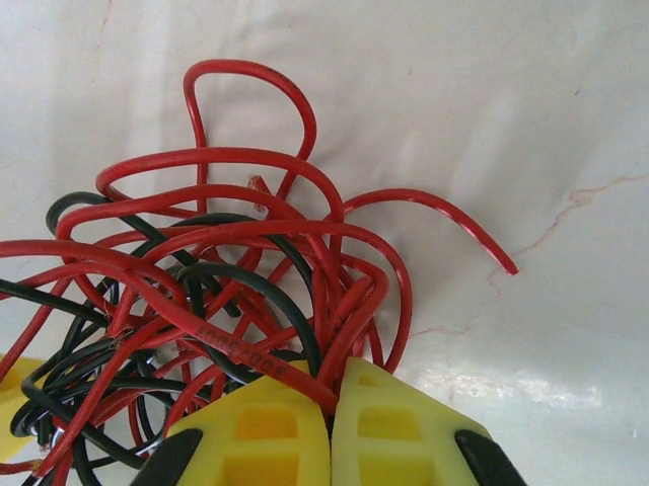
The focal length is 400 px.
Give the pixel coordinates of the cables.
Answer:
(203, 273)

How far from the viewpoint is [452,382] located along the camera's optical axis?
11.4 cm

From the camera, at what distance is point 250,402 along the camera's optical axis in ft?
0.24

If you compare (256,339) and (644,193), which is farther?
(256,339)

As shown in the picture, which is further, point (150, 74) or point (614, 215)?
point (150, 74)

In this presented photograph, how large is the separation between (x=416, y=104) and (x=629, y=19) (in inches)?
1.83

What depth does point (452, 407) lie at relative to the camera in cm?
11.5

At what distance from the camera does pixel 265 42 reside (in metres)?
0.12

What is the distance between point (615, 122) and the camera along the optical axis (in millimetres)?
88

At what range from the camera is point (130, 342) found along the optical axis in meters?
0.12

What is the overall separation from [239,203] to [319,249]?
0.149ft

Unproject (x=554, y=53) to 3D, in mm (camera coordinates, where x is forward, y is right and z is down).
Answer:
(90, 53, -44)

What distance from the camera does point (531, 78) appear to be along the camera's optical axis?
0.09 m

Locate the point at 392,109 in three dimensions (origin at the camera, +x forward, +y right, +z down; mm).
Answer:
(107, 19, -36)

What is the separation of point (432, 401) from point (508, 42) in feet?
0.27

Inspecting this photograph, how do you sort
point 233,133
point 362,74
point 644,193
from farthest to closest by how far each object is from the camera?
1. point 233,133
2. point 362,74
3. point 644,193

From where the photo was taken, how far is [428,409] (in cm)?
7.0

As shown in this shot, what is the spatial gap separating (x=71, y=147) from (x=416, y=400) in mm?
164
